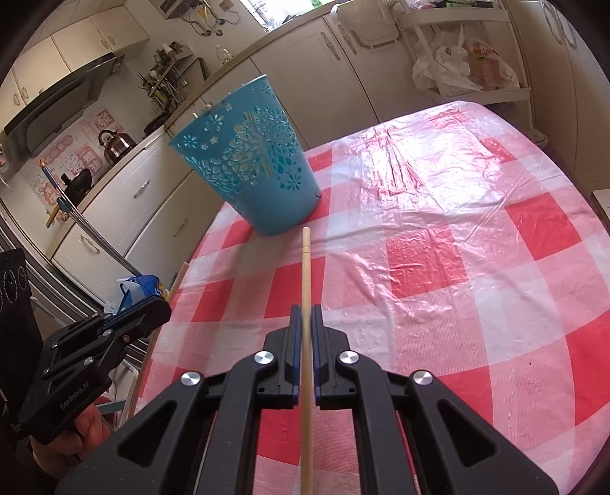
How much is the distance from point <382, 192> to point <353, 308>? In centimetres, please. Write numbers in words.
thirteen centimetres
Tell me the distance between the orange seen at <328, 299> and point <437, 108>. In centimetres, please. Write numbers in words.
can't see any orange
